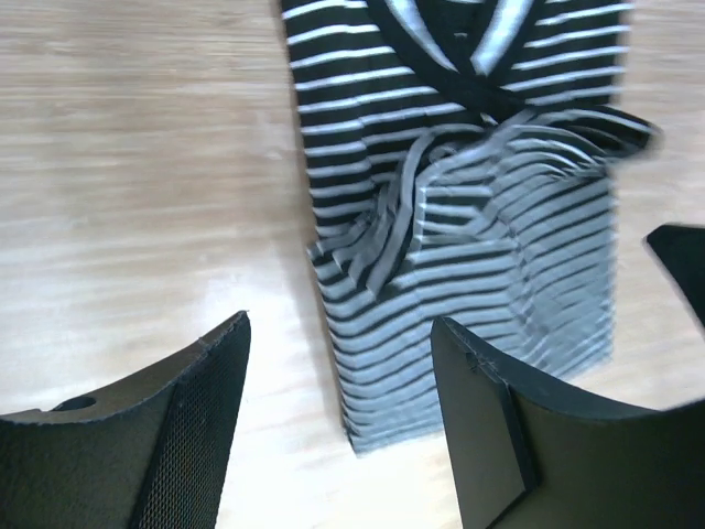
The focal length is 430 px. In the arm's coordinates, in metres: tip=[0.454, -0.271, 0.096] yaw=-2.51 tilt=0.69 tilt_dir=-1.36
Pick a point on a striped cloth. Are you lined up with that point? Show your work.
Striped cloth: pixel (468, 220)
Spot straight below the gripper: (295, 265)
Error right in the picture ~ 0.079 m
Error up in the picture ~ 0.024 m
Picture right, in the arm's axes = (cos(yaw), sin(yaw)) = (cos(-2.51), sin(-2.51)) = (-0.807, -0.590)
Picture up, in the arm's axes = (-sin(yaw), cos(yaw)) = (0.590, -0.807)
Move = error right * picture right + error up * picture up = 0.079 * (-0.807, -0.590) + 0.024 * (0.590, -0.807) = (-0.050, -0.066) m
Target = tip + move = (0.454, -0.271) + (-0.050, -0.066) = (0.404, -0.337) m
Distance to move = sqrt((-0.050)**2 + (-0.066)**2) = 0.083 m
Lined up (within 0.02 m)? 0.083 >= 0.02, so no
